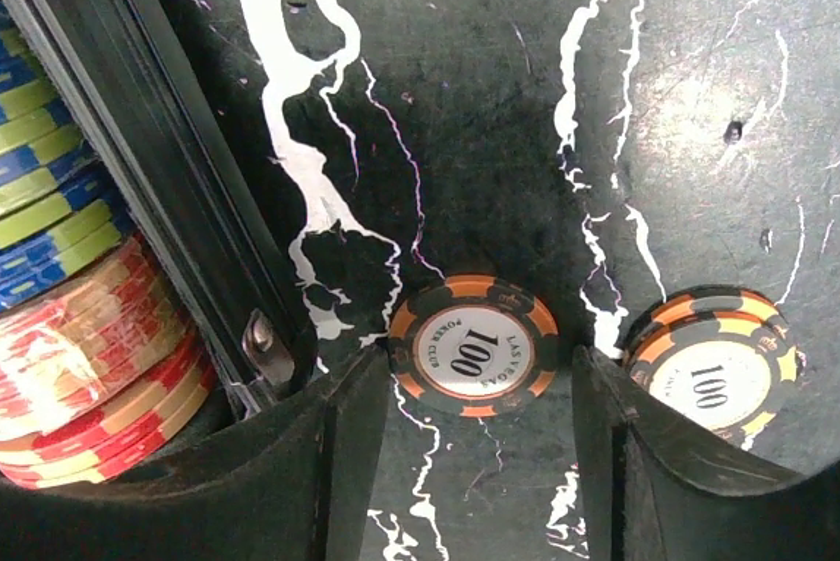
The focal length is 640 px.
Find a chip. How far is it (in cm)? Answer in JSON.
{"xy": [474, 334], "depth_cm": 14.2}
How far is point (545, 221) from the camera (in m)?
0.132
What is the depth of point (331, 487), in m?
0.098
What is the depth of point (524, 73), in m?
0.115
